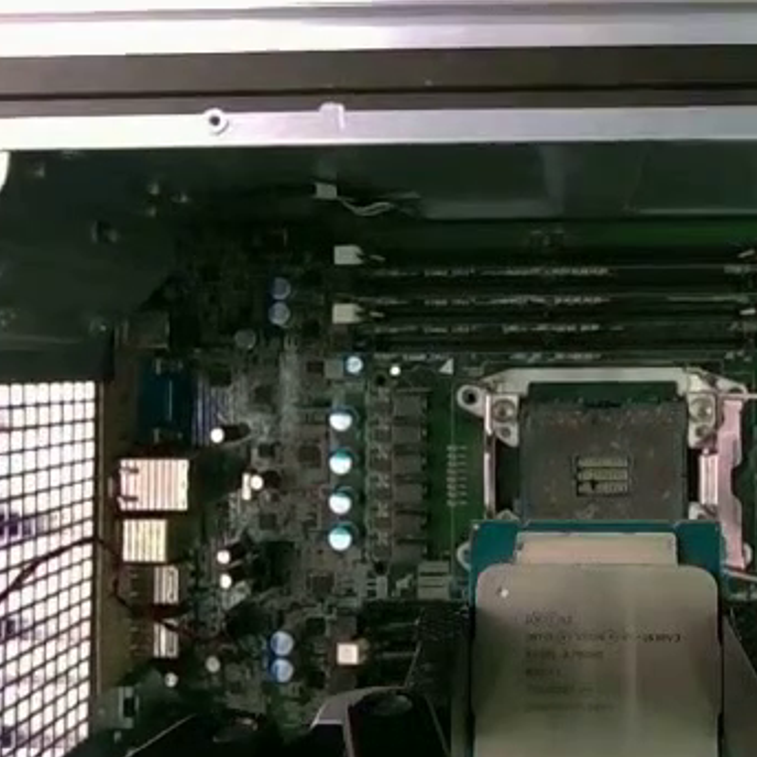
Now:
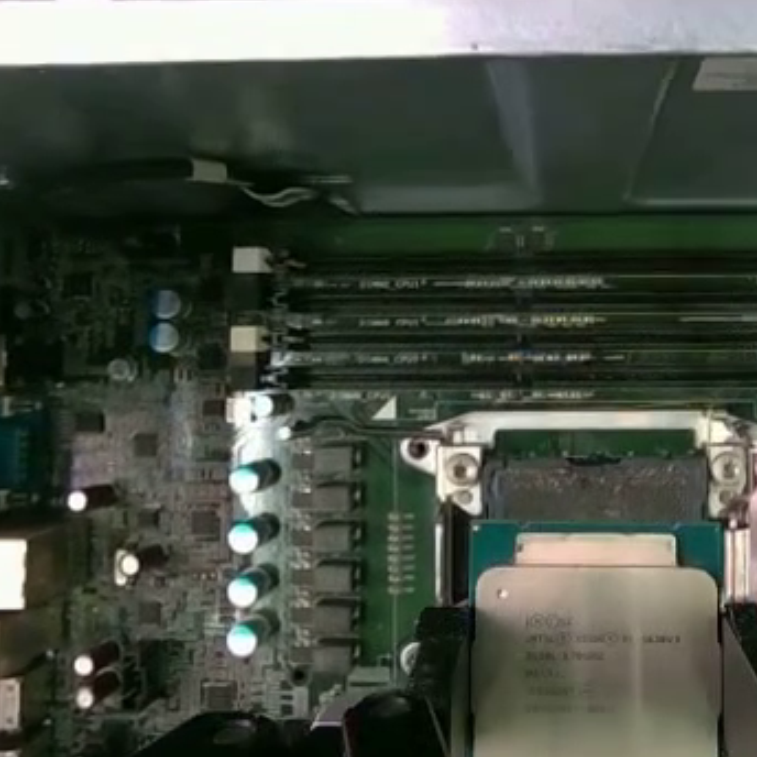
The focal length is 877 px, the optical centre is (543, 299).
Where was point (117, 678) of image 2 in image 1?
[244, 570]
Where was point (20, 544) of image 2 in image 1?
[184, 463]
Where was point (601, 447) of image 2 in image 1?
[608, 395]
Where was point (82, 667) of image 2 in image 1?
[223, 558]
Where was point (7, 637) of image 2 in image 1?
[172, 532]
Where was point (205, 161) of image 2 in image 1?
[324, 184]
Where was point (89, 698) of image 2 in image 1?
[228, 581]
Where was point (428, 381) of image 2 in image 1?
[477, 346]
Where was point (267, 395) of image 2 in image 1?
[357, 356]
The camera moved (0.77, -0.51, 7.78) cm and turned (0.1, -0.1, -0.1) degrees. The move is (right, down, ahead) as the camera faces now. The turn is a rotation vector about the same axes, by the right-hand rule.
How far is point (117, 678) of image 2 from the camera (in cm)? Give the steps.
Same point in image 1: (244, 570)
Lens distortion: small
Without the rotation = (244, 570) rotated by (-0.1, 0.1, 0.1) degrees = (245, 571)
Disparity in x = 245 - 117 = 128 px
Pixels from centre = 245 - 543 = -298 px
Depth = (focal length * move right - pixels from centre * move ahead) / disparity = (877 * 0.77 - (-298) * 7.78) / 128 = (675.29 - (-2318.44)) / 128 = 2993.73 / 128 = 23.4 cm
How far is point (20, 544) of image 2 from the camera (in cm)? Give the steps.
Same point in image 1: (184, 463)
Lens distortion: small
Without the rotation = (184, 463) rotated by (-0.1, 0.1, 0.1) degrees = (185, 464)
Disparity in x = 185 - 20 = 165 px
Pixels from centre = 185 - 543 = -358 px
Depth = (focal length * move right - pixels from centre * move ahead) / disparity = (877 * 0.77 - (-358) * 7.78) / 165 = (675.29 - (-2785.24)) / 165 = 3460.53 / 165 = 21.0 cm
